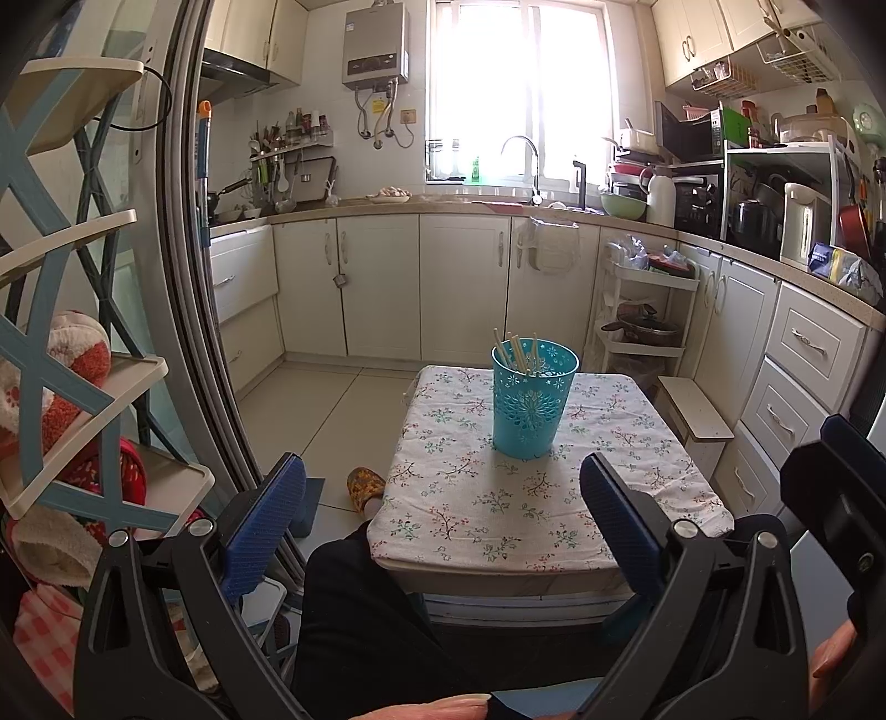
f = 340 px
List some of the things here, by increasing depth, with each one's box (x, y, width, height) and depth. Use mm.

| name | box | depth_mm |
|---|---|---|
| blue plastic basket | [492, 340, 87, 120] | 462 |
| yellow slipper | [347, 467, 38, 46] | 934 |
| white rolling cart | [594, 243, 105, 131] | 1054 |
| frying pan | [601, 304, 81, 43] | 1115 |
| green bowl | [601, 193, 46, 27] | 1187 |

